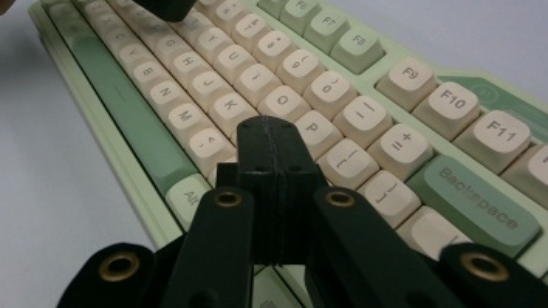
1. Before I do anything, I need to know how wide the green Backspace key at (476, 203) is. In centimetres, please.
Approximately 1.7 cm.
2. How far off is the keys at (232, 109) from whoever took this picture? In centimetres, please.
Approximately 15.0 cm.
